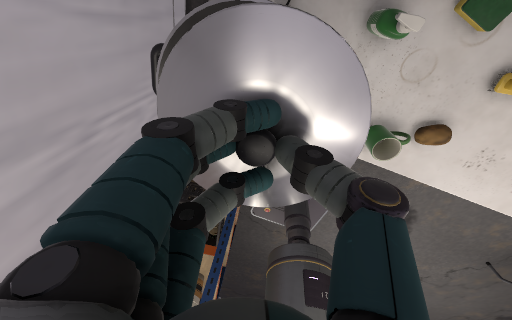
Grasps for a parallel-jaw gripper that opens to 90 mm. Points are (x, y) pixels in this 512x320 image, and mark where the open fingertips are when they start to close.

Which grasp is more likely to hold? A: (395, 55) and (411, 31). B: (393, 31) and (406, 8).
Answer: B

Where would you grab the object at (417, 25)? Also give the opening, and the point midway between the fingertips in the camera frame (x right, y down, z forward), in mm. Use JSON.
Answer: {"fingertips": [[394, 33], [411, 7]], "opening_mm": 44, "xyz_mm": [285, -269, 390]}

